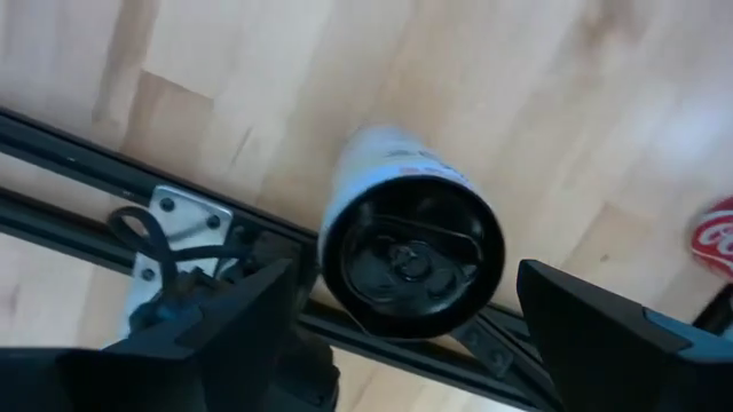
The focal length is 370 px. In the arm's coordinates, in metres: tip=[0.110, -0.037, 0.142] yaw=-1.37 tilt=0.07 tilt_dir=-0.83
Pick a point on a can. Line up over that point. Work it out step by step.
Can: pixel (410, 239)
Spot straight below the gripper: (403, 271)
Gap right in the image ≈ 0.002 m
Gap up in the image ≈ 0.010 m
Image right, in the arm's axes = (cos(yaw), sin(yaw)) = (cos(-1.37), sin(-1.37)) = (0.199, -0.980)
Image up, in the arm's axes = (-sin(yaw), cos(yaw)) = (0.980, 0.199)
Move = gap right × image right + gap up × image up = 0.002 × (0.199, -0.980) + 0.010 × (0.980, 0.199) = (0.010, 0.000) m
New position = tip + move = (0.110, -0.037) + (0.010, 0.000) = (0.120, -0.037) m
Distance to move = √(0.010² + 0.000²) = 0.010 m
Lined up before moving (within 0.02 m)? 0.010 < 0.02, so yes
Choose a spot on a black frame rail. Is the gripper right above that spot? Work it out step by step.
Black frame rail: pixel (44, 147)
Spot straight below the gripper: (403, 271)
Gap right in the image ≈ -0.205 m
Gap up in the image ≈ 0.021 m
Image right, in the arm's axes = (cos(yaw), sin(yaw)) = (cos(-1.37), sin(-1.37)) = (0.199, -0.980)
Image up, in the arm's axes = (-sin(yaw), cos(yaw)) = (0.980, 0.199)
Move = gap right × image right + gap up × image up = -0.205 × (0.199, -0.980) + 0.021 × (0.980, 0.199) = (-0.020, 0.205) m
New position = tip + move = (0.110, -0.037) + (-0.020, 0.205) = (0.090, 0.168) m
Distance to move = √((-0.020)² + 0.205²) = 0.206 m
Lined up (within 0.02 m)? 0.206 ≥ 0.02, so no
